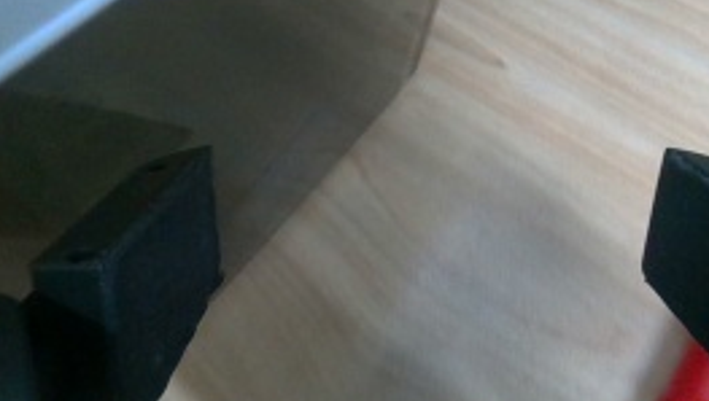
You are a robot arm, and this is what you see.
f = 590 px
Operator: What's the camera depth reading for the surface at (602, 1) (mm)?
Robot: 207 mm
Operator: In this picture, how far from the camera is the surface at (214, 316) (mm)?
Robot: 155 mm
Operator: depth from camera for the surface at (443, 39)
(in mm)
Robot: 198 mm
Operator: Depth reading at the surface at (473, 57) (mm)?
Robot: 195 mm
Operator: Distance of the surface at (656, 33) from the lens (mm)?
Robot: 200 mm
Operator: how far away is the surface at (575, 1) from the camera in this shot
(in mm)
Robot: 207 mm
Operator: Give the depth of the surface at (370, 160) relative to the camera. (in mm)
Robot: 176 mm
